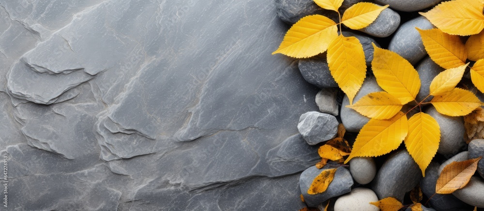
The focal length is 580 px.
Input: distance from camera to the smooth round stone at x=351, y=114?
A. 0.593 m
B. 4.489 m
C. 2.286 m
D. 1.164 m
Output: A.
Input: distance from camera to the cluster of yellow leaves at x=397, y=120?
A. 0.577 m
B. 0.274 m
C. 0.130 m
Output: A.
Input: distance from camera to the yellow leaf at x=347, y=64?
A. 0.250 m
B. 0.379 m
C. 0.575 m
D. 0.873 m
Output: C.
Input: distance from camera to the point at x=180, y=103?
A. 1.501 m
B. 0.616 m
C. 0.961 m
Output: B.
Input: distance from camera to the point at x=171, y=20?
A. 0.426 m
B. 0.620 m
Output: B.
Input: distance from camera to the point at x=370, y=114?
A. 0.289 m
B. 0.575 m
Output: B.
